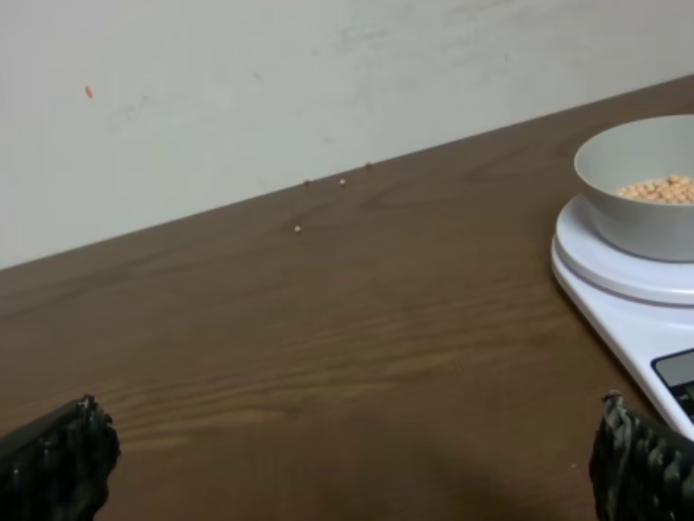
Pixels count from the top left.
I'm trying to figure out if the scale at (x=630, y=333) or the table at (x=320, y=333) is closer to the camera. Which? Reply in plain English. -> Of the scale at (x=630, y=333) and the table at (x=320, y=333), the lower depth value goes to the scale.
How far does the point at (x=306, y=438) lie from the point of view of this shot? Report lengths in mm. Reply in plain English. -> Seen from the camera, the point at (x=306, y=438) lies at a depth of 300 mm.
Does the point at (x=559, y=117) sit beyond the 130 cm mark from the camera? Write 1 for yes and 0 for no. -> 0
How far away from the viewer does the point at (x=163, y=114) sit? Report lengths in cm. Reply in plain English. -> The range from the camera to the point at (x=163, y=114) is 55.6 cm.
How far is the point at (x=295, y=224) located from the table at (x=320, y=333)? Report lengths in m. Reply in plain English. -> The distance separating the point at (x=295, y=224) and the table at (x=320, y=333) is roughly 0.182 m.
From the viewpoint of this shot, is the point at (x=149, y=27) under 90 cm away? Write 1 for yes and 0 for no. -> 1
